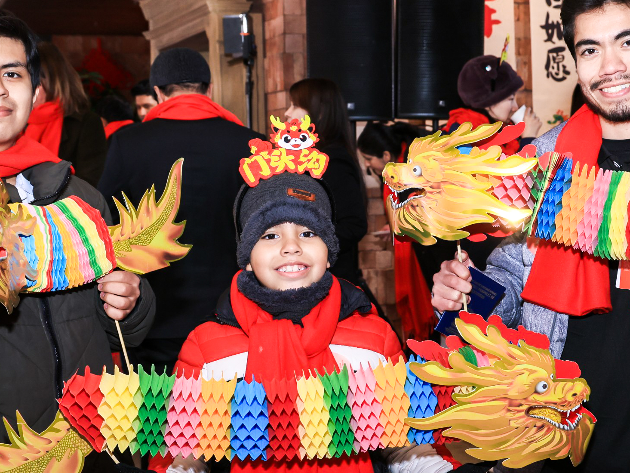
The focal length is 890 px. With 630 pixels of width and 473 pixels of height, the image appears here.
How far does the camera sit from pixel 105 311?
61.5 inches

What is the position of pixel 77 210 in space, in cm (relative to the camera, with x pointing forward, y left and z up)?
(151, 40, 4)

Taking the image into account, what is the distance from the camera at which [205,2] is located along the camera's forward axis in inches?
245

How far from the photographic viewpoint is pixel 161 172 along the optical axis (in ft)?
8.75

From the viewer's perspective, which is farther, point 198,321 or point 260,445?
point 198,321

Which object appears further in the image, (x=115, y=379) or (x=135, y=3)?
(x=135, y=3)

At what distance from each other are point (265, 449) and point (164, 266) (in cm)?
42

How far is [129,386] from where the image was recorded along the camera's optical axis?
1.30m

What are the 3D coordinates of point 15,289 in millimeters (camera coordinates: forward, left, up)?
(1367, 457, -80)

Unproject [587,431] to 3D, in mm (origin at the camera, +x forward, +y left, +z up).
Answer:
(1323, -407, -292)

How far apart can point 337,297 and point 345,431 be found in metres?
0.27

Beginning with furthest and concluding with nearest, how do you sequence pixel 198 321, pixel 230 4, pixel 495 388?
1. pixel 230 4
2. pixel 198 321
3. pixel 495 388

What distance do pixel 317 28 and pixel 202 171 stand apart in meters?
2.82

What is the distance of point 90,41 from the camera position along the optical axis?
43.3 feet

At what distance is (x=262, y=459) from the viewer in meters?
1.46

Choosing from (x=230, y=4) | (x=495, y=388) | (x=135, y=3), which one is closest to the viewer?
(x=495, y=388)

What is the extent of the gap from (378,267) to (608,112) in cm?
452

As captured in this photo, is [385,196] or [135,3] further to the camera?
[135,3]

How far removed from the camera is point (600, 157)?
1581mm

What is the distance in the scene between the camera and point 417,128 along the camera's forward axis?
4270 mm

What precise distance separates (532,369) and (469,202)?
28 cm

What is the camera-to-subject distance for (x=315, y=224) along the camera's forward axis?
60.4 inches

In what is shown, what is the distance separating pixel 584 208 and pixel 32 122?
7.38 feet
